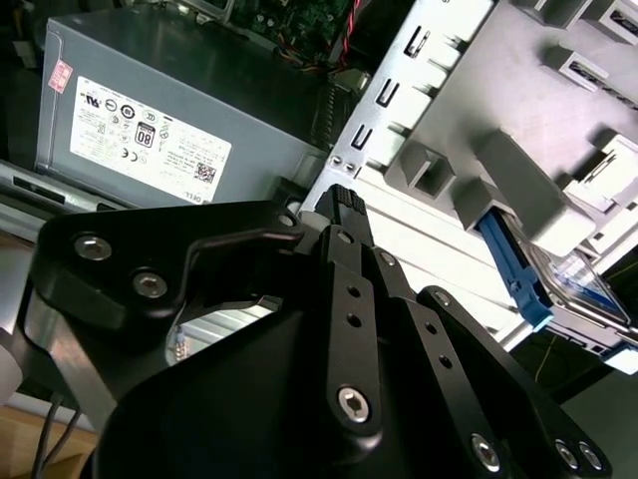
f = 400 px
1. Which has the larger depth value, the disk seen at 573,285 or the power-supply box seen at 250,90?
The disk.
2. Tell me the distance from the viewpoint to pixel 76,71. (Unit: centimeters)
18.3 cm.
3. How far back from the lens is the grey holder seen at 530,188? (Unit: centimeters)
26.3 cm.
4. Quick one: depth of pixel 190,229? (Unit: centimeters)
9.1 cm.
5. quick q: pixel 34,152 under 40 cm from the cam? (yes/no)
Yes.
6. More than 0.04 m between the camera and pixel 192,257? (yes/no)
Yes.
